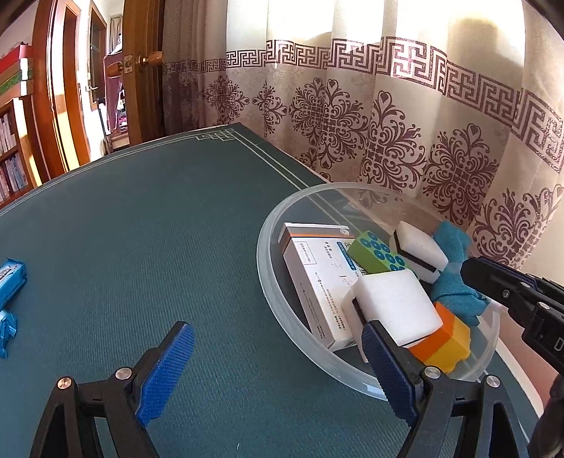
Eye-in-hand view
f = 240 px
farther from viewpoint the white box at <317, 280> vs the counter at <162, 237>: The counter.
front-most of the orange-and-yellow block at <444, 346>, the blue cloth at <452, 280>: The orange-and-yellow block.
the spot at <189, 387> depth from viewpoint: 11.6cm.
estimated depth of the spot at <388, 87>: 20.6cm.
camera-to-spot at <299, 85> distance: 41.6cm.
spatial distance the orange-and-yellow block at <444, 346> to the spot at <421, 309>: 3.6cm.
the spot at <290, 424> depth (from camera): 10.3cm.
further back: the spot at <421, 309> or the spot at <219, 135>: The spot at <219, 135>.
